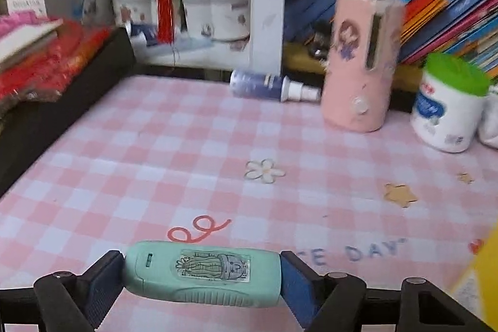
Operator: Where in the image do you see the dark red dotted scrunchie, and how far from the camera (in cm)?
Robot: There isn't a dark red dotted scrunchie in this view.
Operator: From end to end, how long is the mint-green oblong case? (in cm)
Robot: About 5.7 centimetres.
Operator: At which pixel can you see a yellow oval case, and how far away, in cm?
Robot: This image doesn't seem to have a yellow oval case in it.
